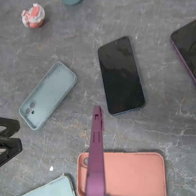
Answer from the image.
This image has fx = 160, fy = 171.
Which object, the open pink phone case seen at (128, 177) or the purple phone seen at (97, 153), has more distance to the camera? The open pink phone case
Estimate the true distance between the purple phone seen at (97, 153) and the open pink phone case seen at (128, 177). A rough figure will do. 20 cm
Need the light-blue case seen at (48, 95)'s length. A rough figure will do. 15 cm
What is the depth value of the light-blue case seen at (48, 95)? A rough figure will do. 37 cm
